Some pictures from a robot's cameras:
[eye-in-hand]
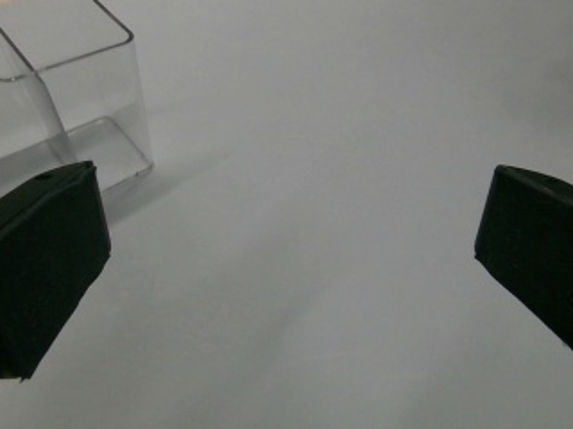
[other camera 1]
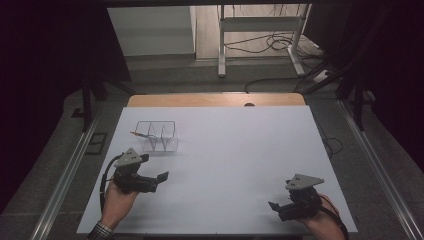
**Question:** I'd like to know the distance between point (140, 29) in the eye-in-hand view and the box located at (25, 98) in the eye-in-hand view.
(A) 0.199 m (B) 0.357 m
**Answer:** A

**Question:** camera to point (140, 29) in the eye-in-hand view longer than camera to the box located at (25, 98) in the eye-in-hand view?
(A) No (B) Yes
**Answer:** B

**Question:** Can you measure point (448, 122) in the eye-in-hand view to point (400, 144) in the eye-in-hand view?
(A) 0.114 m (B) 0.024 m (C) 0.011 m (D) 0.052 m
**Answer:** D

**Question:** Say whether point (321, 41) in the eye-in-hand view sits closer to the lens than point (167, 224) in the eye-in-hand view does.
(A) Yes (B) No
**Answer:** B

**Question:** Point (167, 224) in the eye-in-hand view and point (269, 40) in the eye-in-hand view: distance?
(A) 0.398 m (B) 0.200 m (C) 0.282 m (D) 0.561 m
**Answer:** B

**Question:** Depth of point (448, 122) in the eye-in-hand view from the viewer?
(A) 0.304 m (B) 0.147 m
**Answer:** A

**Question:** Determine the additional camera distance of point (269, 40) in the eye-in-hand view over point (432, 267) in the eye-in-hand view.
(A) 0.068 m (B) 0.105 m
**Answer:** B

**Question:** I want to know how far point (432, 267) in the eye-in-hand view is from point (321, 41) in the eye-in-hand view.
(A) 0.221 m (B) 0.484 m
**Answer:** A

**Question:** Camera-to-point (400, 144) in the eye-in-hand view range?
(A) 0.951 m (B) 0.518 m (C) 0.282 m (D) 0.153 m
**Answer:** C

